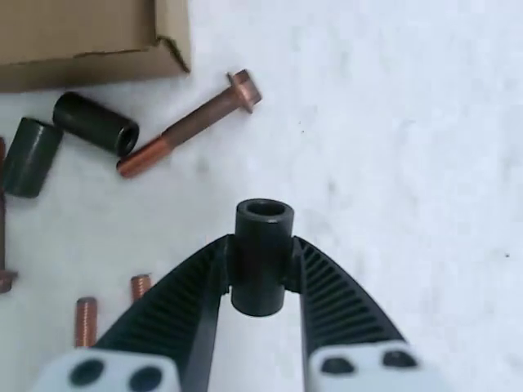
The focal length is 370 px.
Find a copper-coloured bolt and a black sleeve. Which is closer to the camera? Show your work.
Copper-coloured bolt: pixel (191, 123), depth ~ 16.8 cm
Black sleeve: pixel (261, 252), depth ~ 12.1 cm
Comparison: 12.1 < 16.8
Closer: black sleeve
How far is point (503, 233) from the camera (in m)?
0.167
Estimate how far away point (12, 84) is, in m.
0.168
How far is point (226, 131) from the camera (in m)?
0.176
